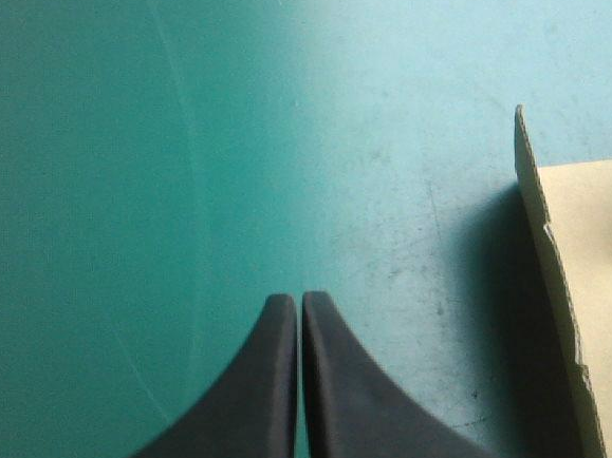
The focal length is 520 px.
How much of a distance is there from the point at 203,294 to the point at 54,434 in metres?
0.106

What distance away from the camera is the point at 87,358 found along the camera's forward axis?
0.303 m

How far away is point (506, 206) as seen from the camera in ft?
1.059

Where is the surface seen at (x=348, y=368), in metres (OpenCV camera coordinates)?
(0.007, 0.022, 0.085)

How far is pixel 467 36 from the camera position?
1.183 ft

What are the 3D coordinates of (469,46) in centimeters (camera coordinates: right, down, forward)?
(11.3, -12.6, 35.8)

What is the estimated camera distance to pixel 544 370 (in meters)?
0.291

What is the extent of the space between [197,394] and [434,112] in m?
0.228

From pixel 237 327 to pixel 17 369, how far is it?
12.7cm

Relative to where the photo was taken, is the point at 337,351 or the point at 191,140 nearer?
the point at 337,351

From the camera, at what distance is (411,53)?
0.359 m

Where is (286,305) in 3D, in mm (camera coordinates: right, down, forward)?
(-4, 16, 109)

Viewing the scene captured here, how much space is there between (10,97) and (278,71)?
0.625 ft

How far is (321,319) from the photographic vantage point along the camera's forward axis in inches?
4.05

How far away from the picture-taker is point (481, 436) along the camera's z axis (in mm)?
282

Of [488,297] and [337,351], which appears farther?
[488,297]

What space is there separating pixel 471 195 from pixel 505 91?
0.079 m

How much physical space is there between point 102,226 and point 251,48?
16.1 centimetres

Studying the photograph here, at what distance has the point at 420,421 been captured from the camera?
0.071m

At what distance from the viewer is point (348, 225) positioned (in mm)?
323
